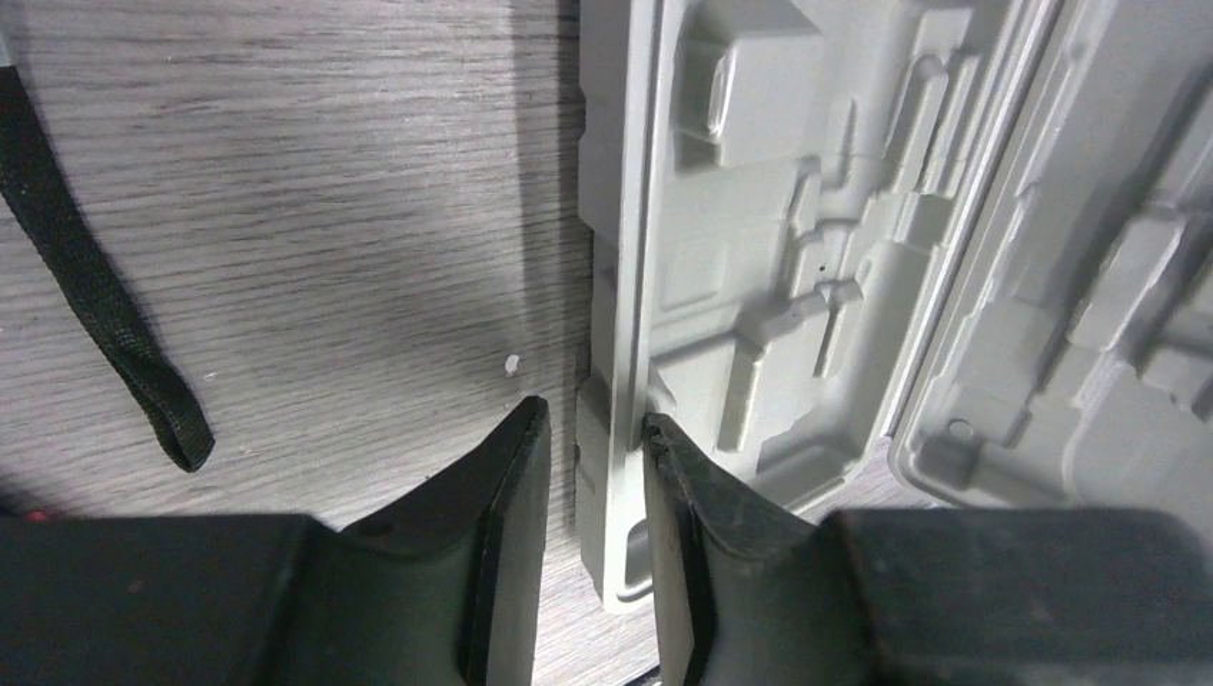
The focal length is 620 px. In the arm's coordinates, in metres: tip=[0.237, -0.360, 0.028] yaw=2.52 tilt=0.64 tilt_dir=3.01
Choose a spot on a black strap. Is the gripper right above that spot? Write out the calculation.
Black strap: at (36, 192)
Where the gripper would land: (593, 420)
Offset right in the picture ≈ -0.081 m
Offset up in the picture ≈ 0.069 m
Picture right, in the arm's axes = (cos(yaw), sin(yaw)) = (cos(2.52), sin(2.52)) = (-0.813, 0.582)
Picture up, in the arm's axes = (-sin(yaw), cos(yaw)) = (-0.582, -0.813)
Move = offset right × picture right + offset up × picture up = -0.081 × (-0.813, 0.582) + 0.069 × (-0.582, -0.813) = (0.026, -0.103) m
Goal = tip + move = (0.237, -0.360) + (0.026, -0.103) = (0.263, -0.463) m
Distance to move = √(0.026² + (-0.103)²) = 0.106 m
Lined up (within 0.02 m)? 0.106 ≥ 0.02, so no
